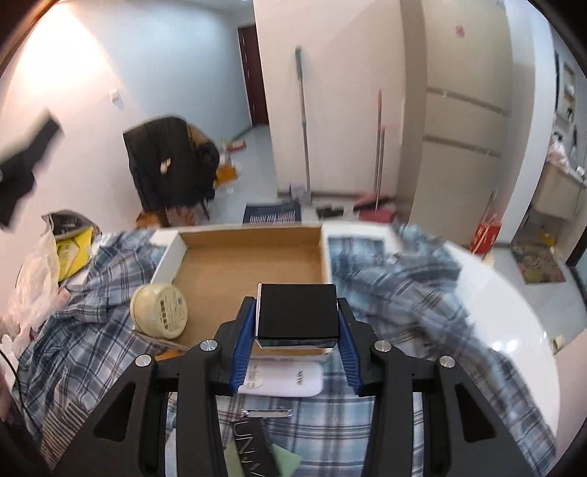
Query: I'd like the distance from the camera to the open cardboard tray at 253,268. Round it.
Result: The open cardboard tray at 253,268 sits about 32 cm away.
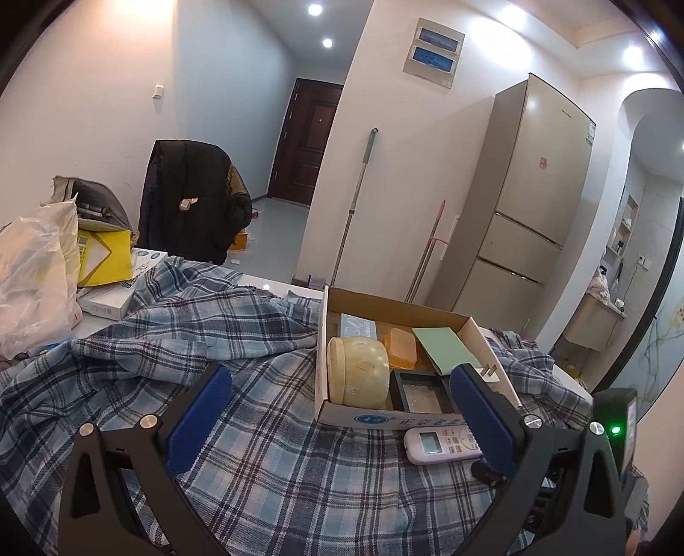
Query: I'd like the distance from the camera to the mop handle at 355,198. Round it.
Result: The mop handle at 355,198 sits about 155 cm away.
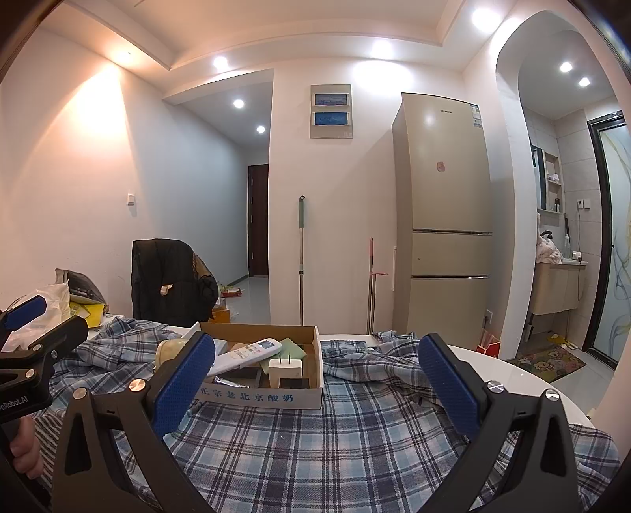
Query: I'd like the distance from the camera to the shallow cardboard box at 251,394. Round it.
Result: The shallow cardboard box at 251,394 sits about 27 cm away.
